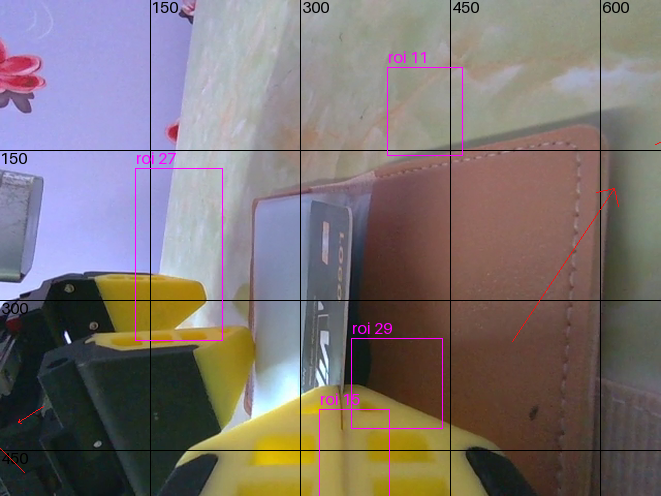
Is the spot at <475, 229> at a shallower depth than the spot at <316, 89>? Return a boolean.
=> True
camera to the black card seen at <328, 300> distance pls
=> 11.0 centimeters from the camera.
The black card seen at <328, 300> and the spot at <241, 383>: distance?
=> Straight line: 7.8 centimeters.
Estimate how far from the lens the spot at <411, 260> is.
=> Approximately 9.7 centimeters.
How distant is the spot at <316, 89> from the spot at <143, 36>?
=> Looks like 52.1 centimeters.
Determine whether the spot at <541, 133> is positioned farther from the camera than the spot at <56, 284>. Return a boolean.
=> False
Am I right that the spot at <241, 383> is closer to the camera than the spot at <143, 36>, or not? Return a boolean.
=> True
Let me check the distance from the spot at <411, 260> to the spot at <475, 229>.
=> roughly 2.0 centimeters
